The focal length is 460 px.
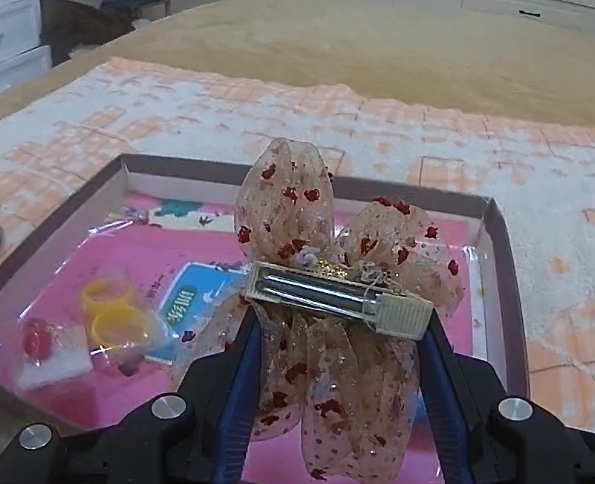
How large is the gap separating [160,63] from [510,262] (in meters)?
0.677

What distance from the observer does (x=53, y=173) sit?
1.352 ft

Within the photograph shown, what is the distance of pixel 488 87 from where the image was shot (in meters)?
0.637

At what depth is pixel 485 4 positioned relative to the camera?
2126 millimetres

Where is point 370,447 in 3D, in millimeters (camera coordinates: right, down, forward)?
(18, 55, 111)

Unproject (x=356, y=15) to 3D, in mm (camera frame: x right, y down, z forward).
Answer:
(154, -617, 1135)

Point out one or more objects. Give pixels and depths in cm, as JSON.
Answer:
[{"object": "sheer bow hair clip", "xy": [337, 268], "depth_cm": 12.2}, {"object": "shallow box", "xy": [500, 242], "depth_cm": 27.2}]

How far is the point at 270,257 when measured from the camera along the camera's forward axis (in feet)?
0.403

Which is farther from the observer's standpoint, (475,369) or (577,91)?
(577,91)

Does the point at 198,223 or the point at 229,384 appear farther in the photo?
the point at 198,223

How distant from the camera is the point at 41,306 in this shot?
0.273 metres

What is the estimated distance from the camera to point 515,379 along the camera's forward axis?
19.2 cm

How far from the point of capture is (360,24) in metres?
1.028

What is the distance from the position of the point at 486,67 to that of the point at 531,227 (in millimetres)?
532

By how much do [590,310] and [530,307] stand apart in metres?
0.044

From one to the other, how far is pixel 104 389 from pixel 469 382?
0.676 ft

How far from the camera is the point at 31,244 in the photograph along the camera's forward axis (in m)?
0.275

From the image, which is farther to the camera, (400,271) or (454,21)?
(454,21)
